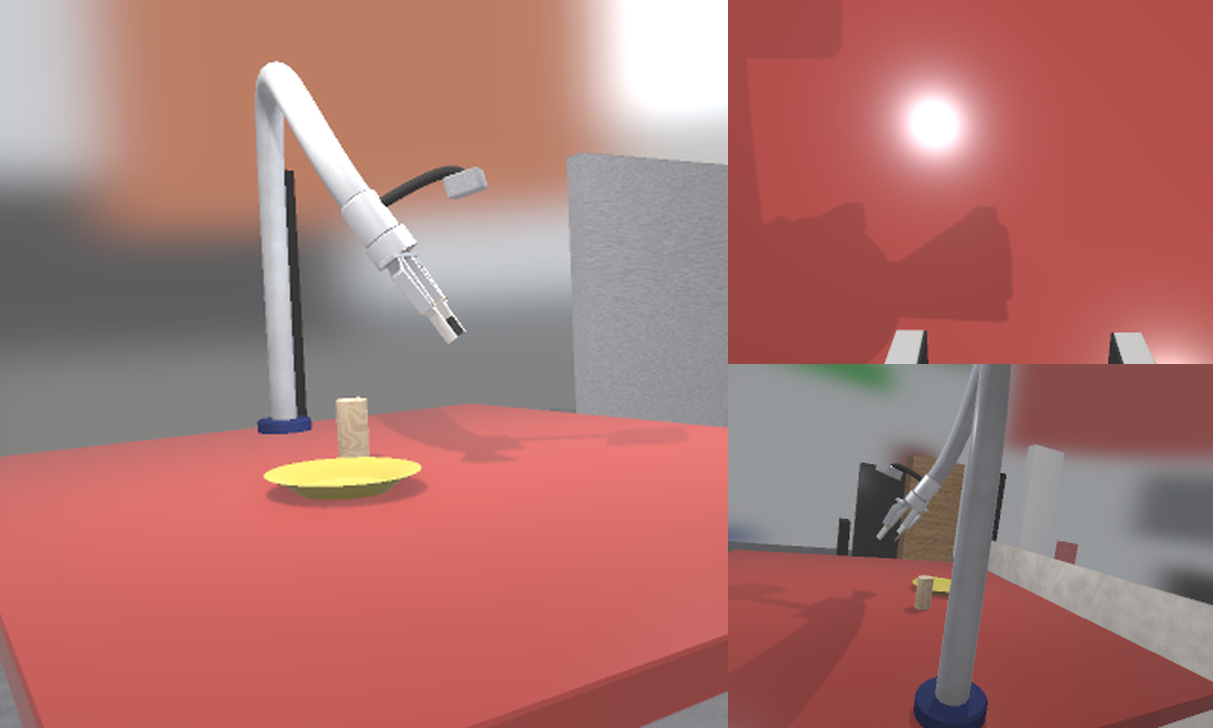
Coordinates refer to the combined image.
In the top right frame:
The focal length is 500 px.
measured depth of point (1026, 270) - 30.3 cm.
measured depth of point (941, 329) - 30.4 cm.
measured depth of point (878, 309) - 31.2 cm.
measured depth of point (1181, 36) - 31.5 cm.
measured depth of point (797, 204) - 33.1 cm.
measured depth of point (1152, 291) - 29.1 cm.
